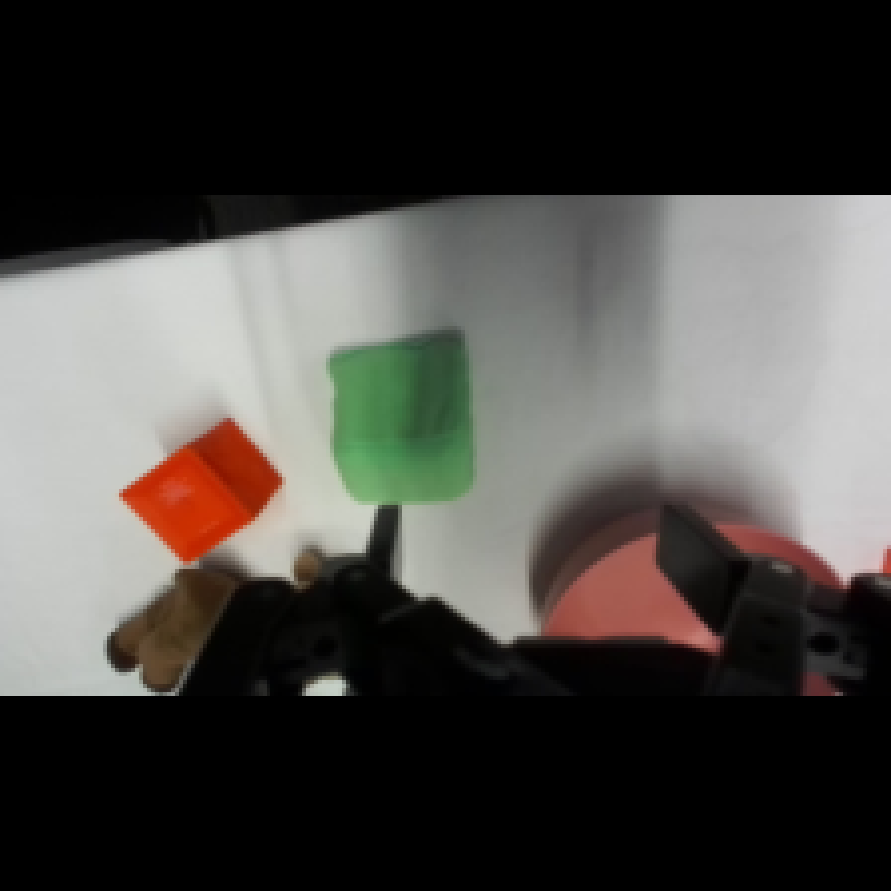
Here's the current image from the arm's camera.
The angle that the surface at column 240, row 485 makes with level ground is 88 deg.
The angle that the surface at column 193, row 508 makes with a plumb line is 87 deg.
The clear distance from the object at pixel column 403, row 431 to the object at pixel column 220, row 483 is 5.2 centimetres.
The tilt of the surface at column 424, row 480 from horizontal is 33 deg.
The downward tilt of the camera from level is 70 deg.
